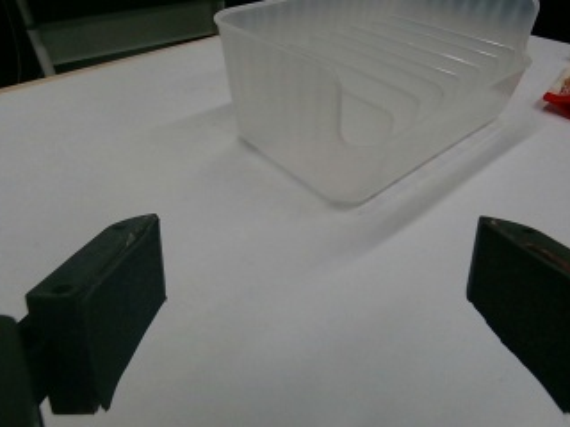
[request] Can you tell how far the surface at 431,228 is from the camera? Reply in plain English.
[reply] Approximately 0.245 m.
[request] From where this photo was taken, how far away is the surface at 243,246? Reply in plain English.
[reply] About 0.231 m from the camera.
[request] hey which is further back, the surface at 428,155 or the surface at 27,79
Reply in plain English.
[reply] Probably the surface at 27,79.
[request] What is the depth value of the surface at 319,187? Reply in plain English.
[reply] 0.261 m or so.
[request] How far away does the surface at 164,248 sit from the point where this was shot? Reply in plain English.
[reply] I'd say 0.228 m.
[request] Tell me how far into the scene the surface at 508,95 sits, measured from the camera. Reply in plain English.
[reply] 0.324 m.
